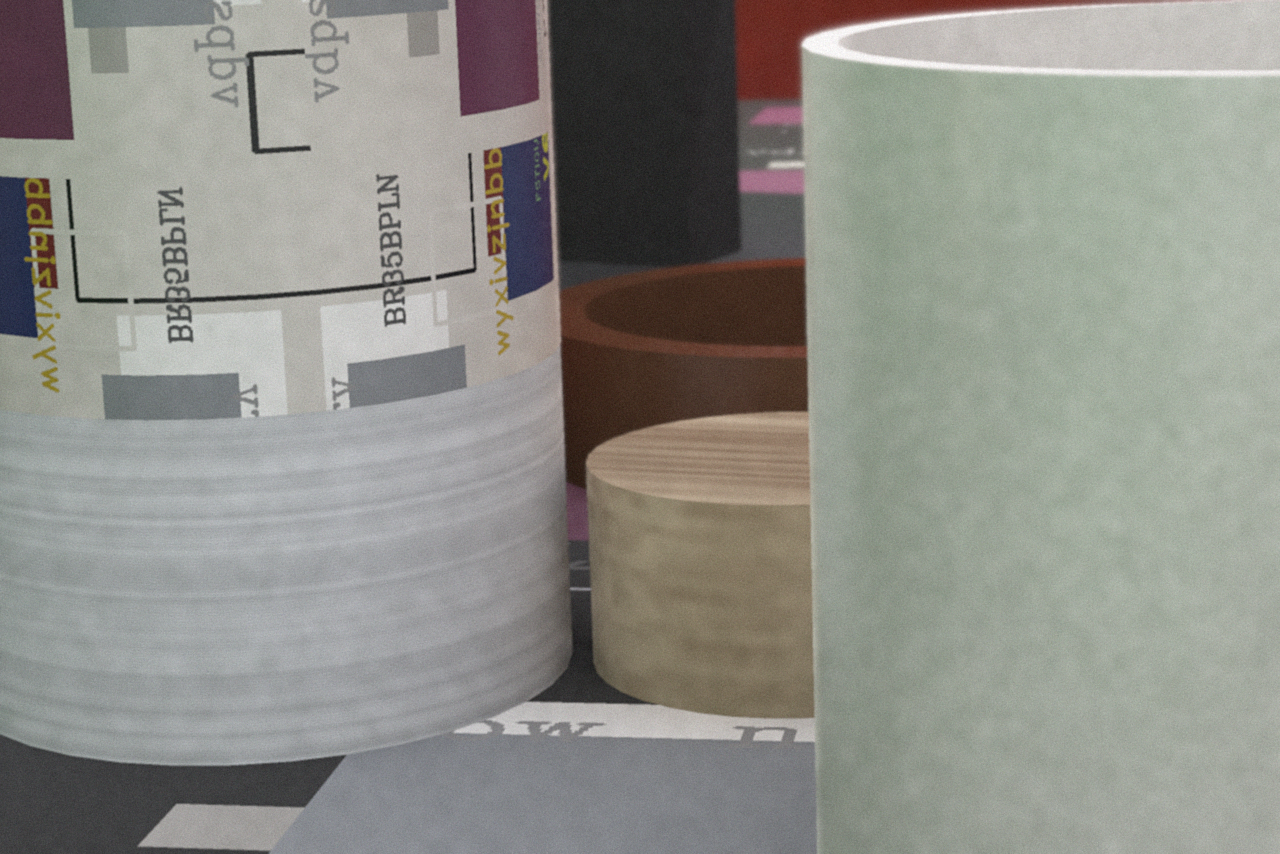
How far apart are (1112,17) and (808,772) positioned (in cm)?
8.8

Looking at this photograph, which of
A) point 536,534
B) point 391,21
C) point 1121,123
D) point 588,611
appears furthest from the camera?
point 588,611

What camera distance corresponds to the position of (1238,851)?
0.663 ft

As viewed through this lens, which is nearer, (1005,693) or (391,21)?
(1005,693)

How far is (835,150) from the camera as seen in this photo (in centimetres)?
21.7

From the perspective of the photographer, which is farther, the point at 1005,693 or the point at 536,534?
the point at 536,534

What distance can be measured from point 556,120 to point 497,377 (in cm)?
27.3

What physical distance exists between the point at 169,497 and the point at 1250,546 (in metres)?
0.14

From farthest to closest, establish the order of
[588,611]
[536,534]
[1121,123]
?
1. [588,611]
2. [536,534]
3. [1121,123]

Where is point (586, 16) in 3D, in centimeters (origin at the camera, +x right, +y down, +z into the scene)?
(-1.1, -8.8, 56.1)

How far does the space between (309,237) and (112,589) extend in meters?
0.05

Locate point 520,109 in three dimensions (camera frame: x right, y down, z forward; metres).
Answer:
(-0.014, -0.037, 0.304)

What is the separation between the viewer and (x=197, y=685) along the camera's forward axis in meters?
0.29

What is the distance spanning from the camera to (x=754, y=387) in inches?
15.54

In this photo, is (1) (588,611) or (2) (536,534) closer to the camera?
(2) (536,534)

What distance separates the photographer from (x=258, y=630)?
29.4 cm

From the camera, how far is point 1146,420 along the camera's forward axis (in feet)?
0.65

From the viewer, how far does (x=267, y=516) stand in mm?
291

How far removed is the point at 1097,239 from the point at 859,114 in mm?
26

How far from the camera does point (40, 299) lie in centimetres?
29.0

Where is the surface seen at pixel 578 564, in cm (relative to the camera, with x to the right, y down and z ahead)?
(-0.9, 2.0, 37.4)

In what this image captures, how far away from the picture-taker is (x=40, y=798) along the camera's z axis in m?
0.29

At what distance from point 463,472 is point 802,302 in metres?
0.18
